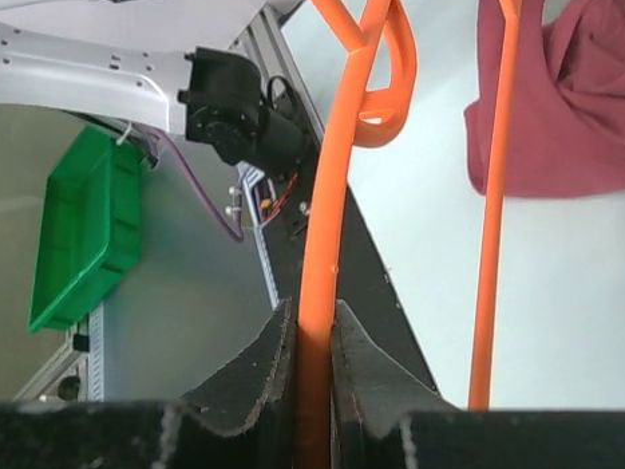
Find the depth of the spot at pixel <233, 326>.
~570 mm
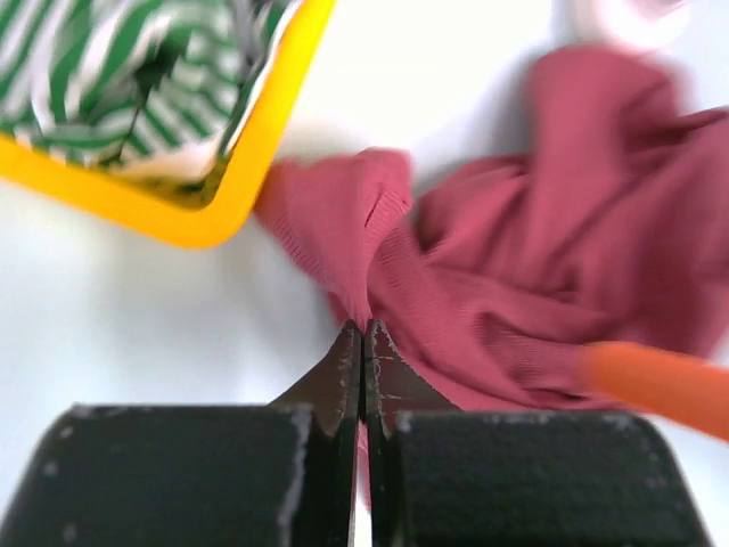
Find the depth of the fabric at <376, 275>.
~189 mm
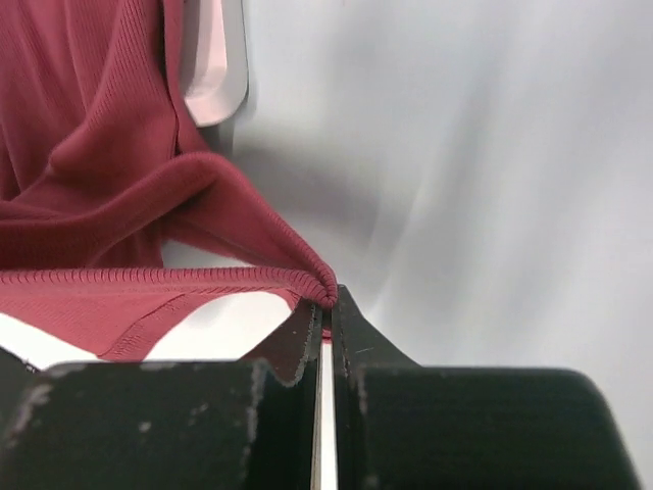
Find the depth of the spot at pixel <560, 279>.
~167 mm
